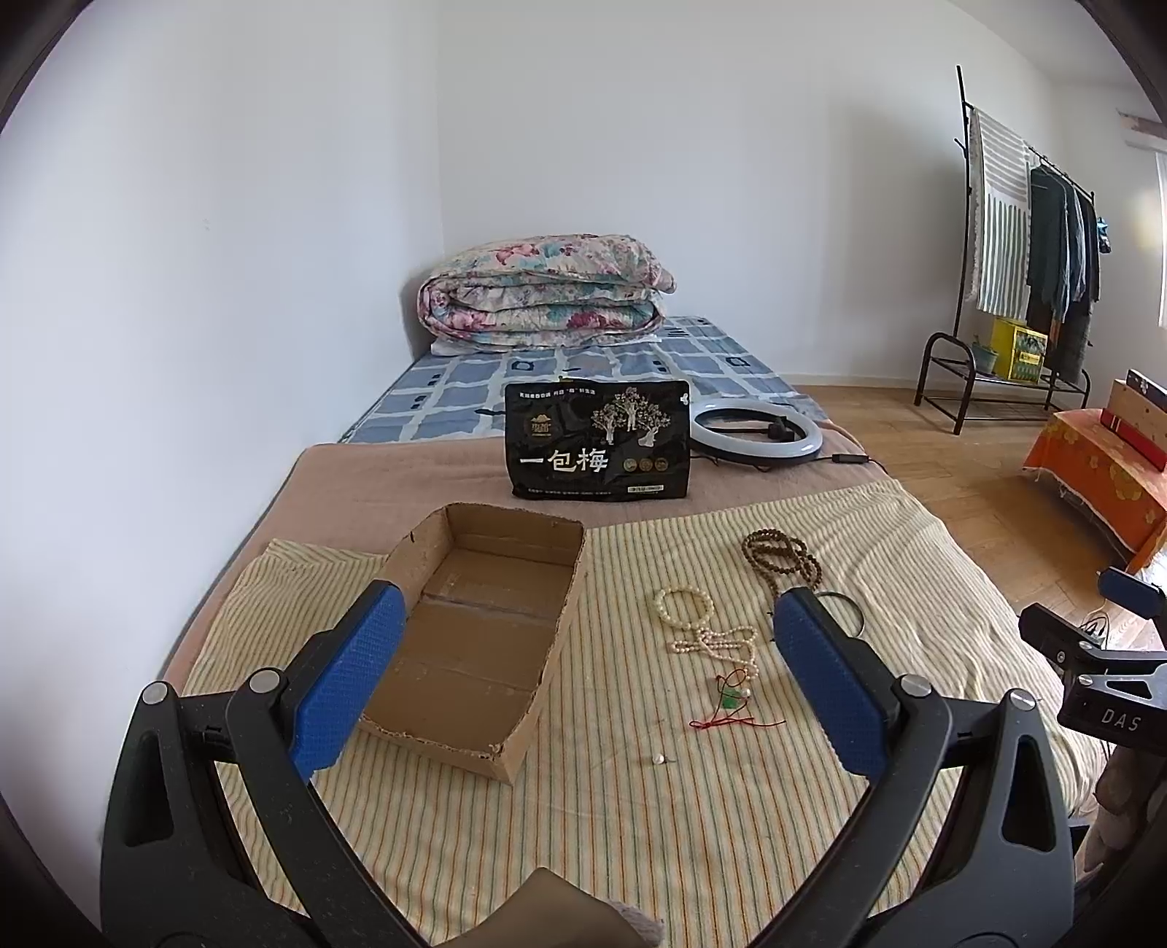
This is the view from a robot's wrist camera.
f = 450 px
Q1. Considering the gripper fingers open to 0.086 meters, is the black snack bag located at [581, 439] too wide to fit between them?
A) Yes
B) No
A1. A) Yes

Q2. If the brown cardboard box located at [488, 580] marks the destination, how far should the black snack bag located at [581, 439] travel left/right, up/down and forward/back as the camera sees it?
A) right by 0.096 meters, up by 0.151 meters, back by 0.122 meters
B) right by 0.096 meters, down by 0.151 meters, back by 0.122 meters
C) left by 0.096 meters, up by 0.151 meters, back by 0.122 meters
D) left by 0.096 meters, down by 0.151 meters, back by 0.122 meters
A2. D) left by 0.096 meters, down by 0.151 meters, back by 0.122 meters

